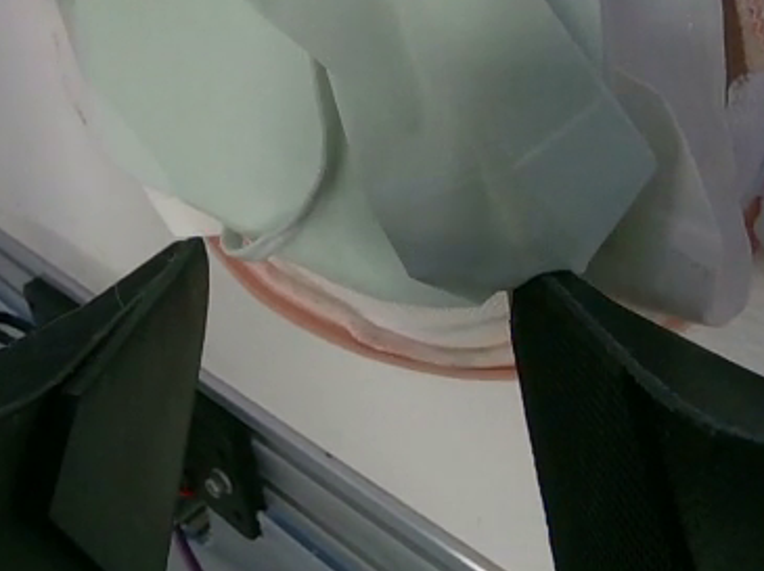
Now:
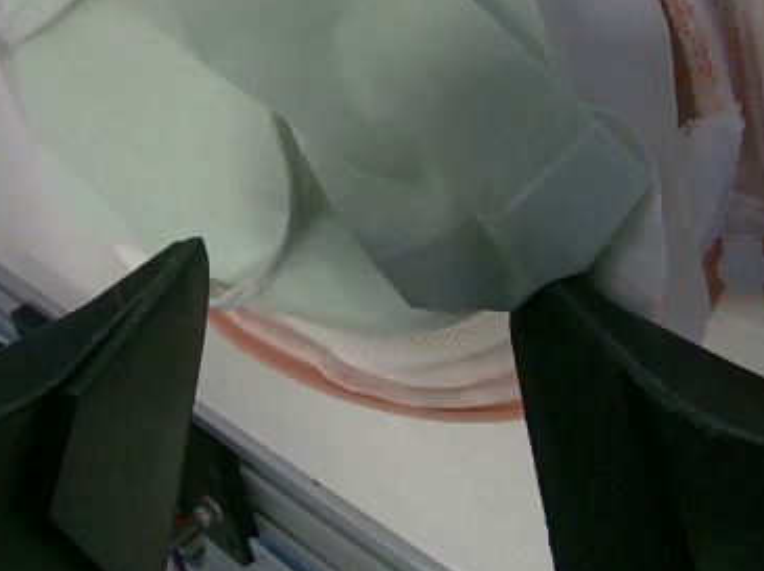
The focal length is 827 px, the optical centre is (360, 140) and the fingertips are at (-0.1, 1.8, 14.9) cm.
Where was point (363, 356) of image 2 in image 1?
[388, 317]
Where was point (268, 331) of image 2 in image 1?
[295, 289]
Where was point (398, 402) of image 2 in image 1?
[427, 361]
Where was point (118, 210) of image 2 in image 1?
[155, 155]
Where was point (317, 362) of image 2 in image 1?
[344, 322]
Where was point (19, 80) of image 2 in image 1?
[76, 20]
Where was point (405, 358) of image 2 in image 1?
[430, 319]
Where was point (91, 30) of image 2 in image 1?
out of view
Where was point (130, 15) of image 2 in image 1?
out of view
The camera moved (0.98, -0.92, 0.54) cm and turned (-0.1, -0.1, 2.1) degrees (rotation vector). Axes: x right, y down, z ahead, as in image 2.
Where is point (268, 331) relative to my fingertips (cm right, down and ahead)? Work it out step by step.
In image 1: (295, 289)
Lens distortion: small
Corrected for the turn = (295, 289) rotated by (0.1, 0.1, -2.1) degrees = (302, 290)
Shift in y = 290 - 331 = -41 px
Pixels from centre = 290 - 140 = 150 px
Depth = (focal length · move down - pixels from centre · move ahead) / shift = (827 · (-0.92) - 150 · 0.54) / (-41) = (-760.84 - 81) / (-41) = -841.84 / (-41) = 20.5 cm
Right of the camera = (x - centre x) · depth / focal length = (268 - 360) · 20.5 / 827 = -2.3 cm
Down from the camera = (y - centre y) · depth / focal length = (331 - 140) · 20.5 / 827 = 4.7 cm
From the fingertips = (right, down, depth) - fingertips = (-2.3, 4.7, 20.5) - (-0.1, 1.8, 14.9) = (-2.2, 2.9, 5.6) cm
Between the fingers? no
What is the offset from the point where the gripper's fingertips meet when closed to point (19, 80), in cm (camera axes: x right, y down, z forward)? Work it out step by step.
In image 1: (76, 20)
Lens distortion: small
Corrected for the turn = (76, 20) rotated by (0.1, 0.1, -2.1) degrees = (73, 29)
Shift in x = 73 - 19 = 54 px
Pixels from centre = 73 - 360 = -287 px
Depth = (focal length · move right - pixels from centre · move ahead) / shift = (827 · 0.98 - (-287) · 0.54) / 54 = (810.46 - (-154.98)) / 54 = 965.44 / 54 = 17.9 cm
Right of the camera = (x - centre x) · depth / focal length = (19 - 360) · 17.9 / 827 = -7.4 cm
Down from the camera = (y - centre y) · depth / focal length = (80 - 140) · 17.9 / 827 = -1.3 cm
From the fingertips = (right, down, depth) - fingertips = (-7.4, -1.3, 17.9) - (-0.1, 1.8, 14.9) = (-7.3, -3.1, 3.0) cm
Between the fingers? no
